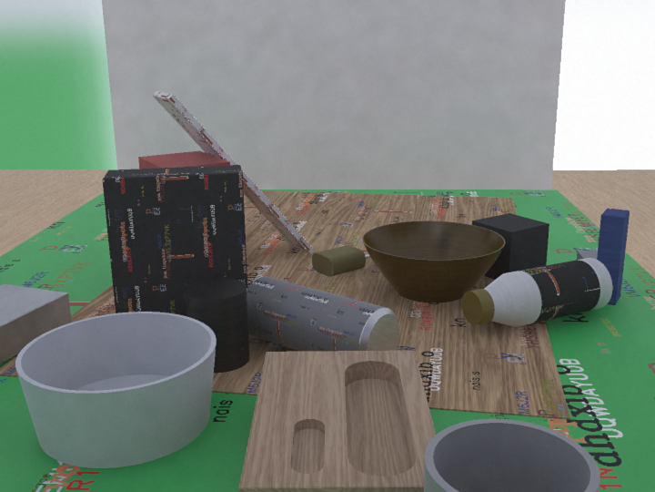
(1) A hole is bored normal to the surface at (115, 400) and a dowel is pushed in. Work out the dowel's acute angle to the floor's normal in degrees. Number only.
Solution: 83
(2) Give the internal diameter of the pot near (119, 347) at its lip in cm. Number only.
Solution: 12.3
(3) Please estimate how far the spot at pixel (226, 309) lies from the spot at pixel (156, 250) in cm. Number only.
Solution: 9.9
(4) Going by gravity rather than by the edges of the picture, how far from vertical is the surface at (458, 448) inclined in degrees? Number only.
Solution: 1
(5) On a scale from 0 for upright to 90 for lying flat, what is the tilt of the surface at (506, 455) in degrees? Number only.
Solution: 2
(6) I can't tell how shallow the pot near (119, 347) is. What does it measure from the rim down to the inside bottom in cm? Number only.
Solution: 4.8
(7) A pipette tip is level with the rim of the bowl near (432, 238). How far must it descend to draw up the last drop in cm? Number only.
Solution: 5.3
